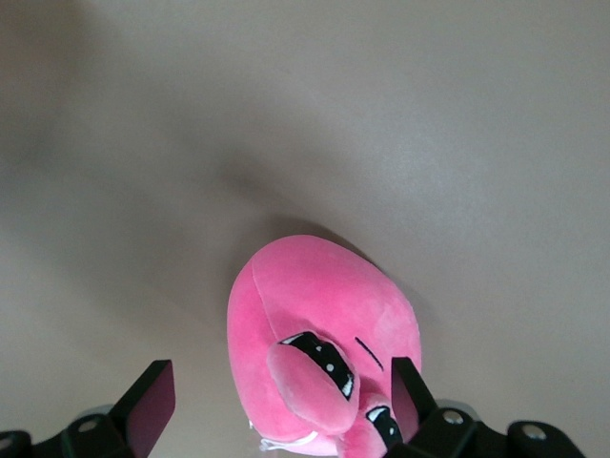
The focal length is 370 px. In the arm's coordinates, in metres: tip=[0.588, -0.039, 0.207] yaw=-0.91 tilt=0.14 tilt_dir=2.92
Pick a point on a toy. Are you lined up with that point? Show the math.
Toy: at (305, 305)
Spot straight below the gripper: (305, 286)
Gap right in the image ~ 0.000 m
Gap up in the image ~ -0.010 m
Image right, in the arm's axes = (cos(yaw), sin(yaw)) = (cos(-0.91), sin(-0.91)) = (0.614, -0.790)
Image up, in the arm's axes = (-sin(yaw), cos(yaw)) = (0.790, 0.614)
Move = gap right * image right + gap up * image up = 0.000 * (0.614, -0.790) + (-0.010) * (0.790, 0.614) = (-0.008, -0.006) m
Target = tip + move = (0.588, -0.039) + (-0.008, -0.006) = (0.580, -0.045) m
Distance to move = sqrt((-0.008)**2 + (-0.006)**2) = 0.010 m
Lined up (within 0.02 m)? 0.010 < 0.02, so yes
